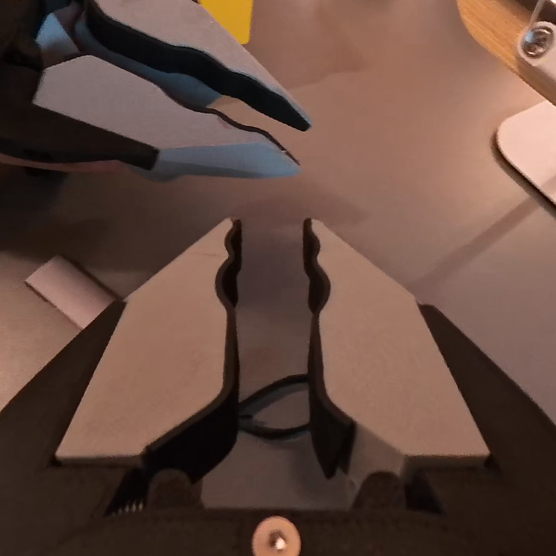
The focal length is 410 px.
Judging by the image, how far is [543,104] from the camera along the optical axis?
285mm

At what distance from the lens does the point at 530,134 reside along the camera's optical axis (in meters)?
0.27

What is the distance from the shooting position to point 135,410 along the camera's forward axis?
0.232 feet

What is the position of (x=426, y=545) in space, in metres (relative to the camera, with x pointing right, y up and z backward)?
(0.018, -0.032, -0.051)

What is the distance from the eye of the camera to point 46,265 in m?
0.20

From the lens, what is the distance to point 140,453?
0.06 m

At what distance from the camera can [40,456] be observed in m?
0.06

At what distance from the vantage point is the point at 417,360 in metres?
0.08

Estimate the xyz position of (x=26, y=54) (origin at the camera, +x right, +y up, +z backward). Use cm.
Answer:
(-8.1, 7.2, -12.8)

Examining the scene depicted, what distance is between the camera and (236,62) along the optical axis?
160 mm

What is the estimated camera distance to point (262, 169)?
0.543 ft
